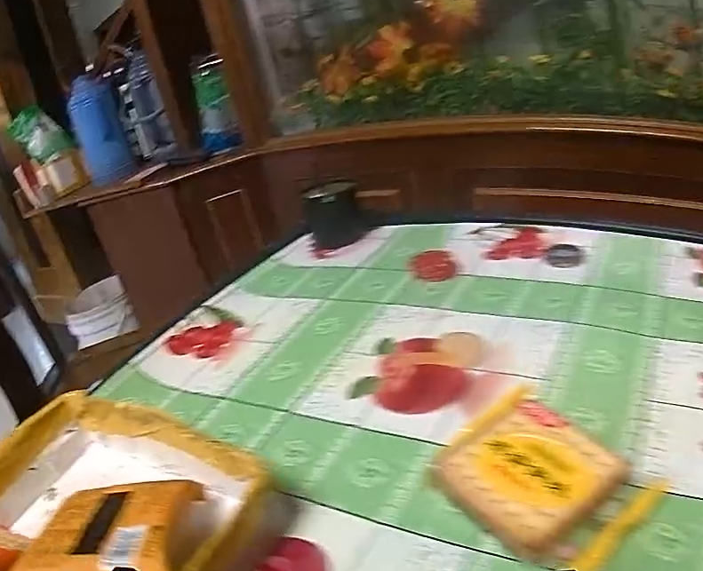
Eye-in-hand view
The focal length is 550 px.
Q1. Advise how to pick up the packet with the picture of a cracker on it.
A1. Gently, without crushing it

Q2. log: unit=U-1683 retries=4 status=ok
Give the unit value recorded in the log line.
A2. U-1683

Q3. How far off is the tray at column 159, row 426 from whoever took this picture (centimetres)? Roughly is fine. Write numbers in words.
A3. Twenty-nine centimetres.

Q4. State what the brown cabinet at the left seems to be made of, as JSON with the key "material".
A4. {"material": "wood"}

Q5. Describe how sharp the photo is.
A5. Somewhat blurry

